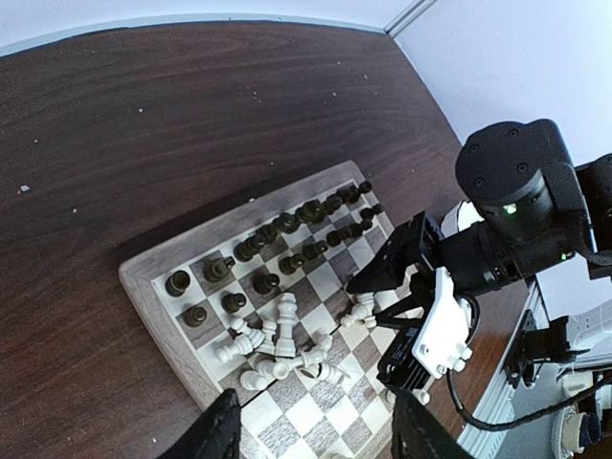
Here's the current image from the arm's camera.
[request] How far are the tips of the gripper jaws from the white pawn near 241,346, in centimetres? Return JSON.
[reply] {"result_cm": 15.3}
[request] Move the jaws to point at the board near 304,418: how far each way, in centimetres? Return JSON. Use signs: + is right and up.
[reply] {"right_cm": -1.1, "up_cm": -16.2}
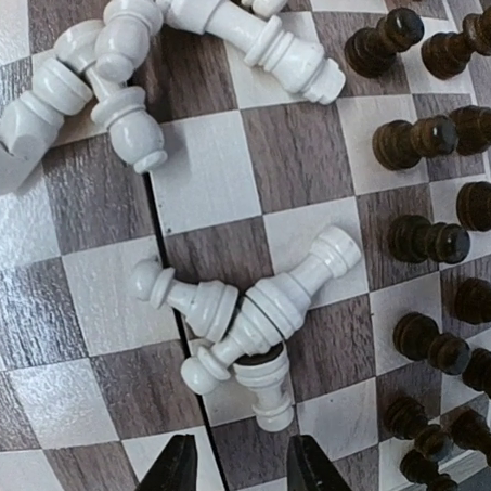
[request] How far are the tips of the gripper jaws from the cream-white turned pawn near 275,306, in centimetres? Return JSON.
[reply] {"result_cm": 4.3}
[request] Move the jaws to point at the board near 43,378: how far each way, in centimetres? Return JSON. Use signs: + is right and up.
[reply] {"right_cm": -6.1, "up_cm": 1.3}
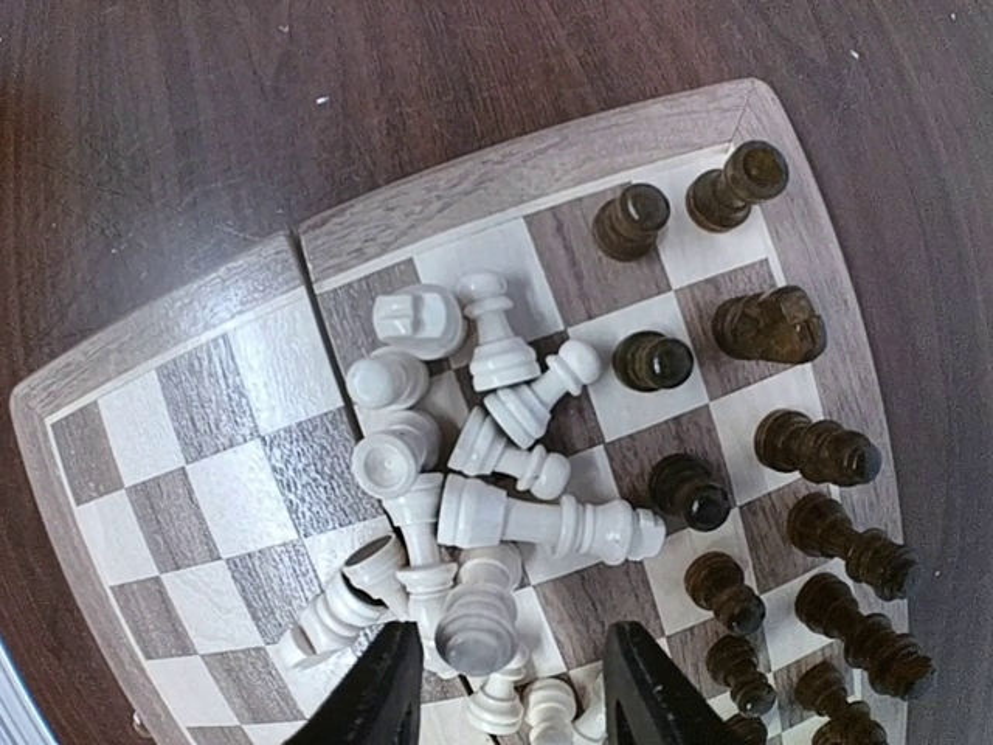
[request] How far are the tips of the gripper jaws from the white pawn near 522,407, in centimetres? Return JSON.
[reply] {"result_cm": 5.2}
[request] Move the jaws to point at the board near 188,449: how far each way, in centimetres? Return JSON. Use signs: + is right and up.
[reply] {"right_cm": -9.5, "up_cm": 1.1}
